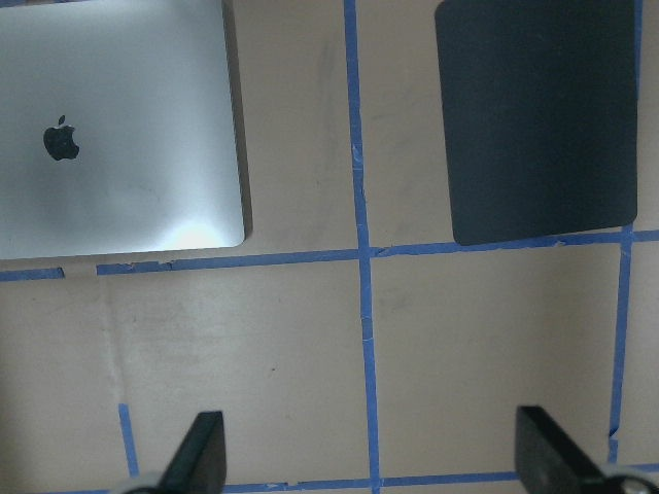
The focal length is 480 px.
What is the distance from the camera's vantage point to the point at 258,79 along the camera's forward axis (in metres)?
0.41

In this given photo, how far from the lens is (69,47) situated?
1.311 ft

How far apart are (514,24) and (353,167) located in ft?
0.58

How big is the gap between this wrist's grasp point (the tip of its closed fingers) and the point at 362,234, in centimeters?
28.4

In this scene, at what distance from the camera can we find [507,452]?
1.561ft

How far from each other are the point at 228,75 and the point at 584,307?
38.2 cm

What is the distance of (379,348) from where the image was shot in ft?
1.50

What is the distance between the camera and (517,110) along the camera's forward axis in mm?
409

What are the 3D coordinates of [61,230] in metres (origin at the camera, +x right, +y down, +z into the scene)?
(-0.243, -0.015, 0.429)

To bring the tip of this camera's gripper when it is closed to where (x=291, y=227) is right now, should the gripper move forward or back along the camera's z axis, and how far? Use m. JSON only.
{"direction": "forward", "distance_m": 0.274}

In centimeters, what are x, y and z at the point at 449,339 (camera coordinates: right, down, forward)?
(11.1, 8.7, 45.3)

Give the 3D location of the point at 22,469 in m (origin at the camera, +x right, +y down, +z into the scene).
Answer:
(-0.318, 0.229, 0.488)

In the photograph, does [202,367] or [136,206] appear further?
[202,367]

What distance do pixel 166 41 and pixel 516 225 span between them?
34.1 cm

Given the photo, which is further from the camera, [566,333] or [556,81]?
[566,333]

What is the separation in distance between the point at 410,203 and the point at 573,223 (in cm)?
14.7

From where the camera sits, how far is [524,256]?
436mm

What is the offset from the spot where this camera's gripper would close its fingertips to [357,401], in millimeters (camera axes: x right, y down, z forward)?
(14, 94, 308)

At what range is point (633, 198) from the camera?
1.388 feet

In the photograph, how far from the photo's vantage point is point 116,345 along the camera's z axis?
460mm

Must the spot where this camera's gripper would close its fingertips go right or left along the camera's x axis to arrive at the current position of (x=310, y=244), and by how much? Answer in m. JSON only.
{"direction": "left", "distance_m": 0.031}

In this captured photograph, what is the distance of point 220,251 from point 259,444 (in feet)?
0.65

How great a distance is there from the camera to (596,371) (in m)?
0.46

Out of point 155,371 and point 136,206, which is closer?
point 136,206

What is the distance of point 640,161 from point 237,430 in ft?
1.48
